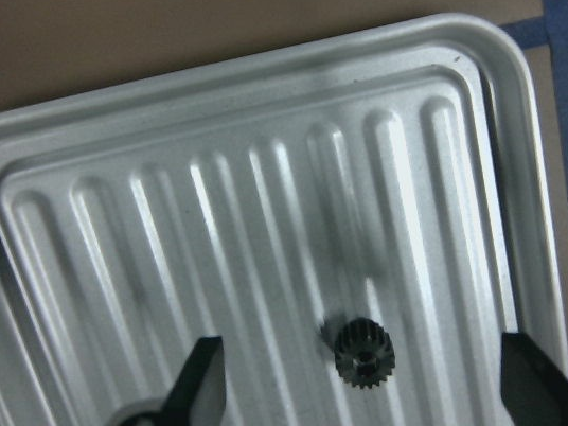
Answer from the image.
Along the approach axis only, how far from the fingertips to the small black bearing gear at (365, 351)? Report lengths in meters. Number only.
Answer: 0.014
